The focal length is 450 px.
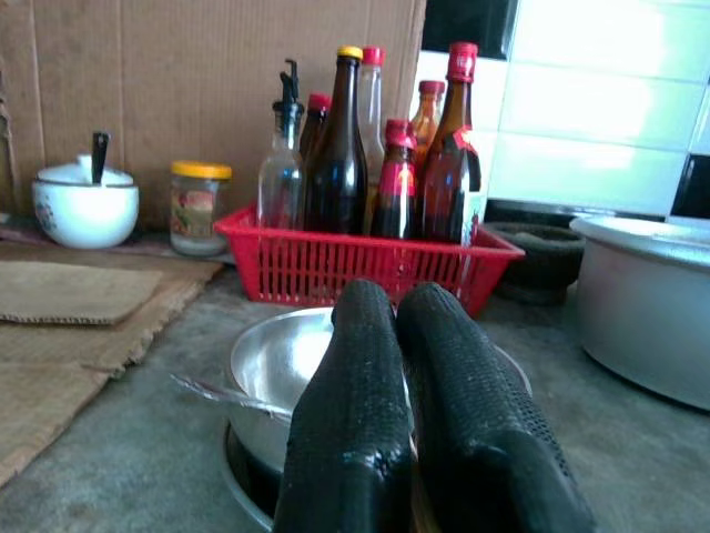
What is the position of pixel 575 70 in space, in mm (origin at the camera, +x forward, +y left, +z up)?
(645, -315, 273)

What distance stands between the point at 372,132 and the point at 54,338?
35.9cm

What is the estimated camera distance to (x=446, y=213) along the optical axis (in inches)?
18.09

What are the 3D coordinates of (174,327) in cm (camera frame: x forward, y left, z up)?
(38.4, 15.5, -5.7)

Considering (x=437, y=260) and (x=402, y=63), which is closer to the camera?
(x=437, y=260)

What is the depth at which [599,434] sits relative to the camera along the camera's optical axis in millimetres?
295

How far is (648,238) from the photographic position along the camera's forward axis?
13.01 inches

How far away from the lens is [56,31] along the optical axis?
584mm

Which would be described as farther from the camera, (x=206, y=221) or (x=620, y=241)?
(x=206, y=221)

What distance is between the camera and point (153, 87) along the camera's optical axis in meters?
0.601

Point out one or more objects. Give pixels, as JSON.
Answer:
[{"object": "spoon", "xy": [227, 393]}]

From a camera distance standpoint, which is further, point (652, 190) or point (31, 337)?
point (652, 190)

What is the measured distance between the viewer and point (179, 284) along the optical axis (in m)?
0.466

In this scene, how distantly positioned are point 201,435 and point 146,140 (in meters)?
0.495

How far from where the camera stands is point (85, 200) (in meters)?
0.526

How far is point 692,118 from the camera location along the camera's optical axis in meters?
0.662

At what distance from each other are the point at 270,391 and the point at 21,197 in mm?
610

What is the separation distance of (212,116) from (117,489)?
512mm
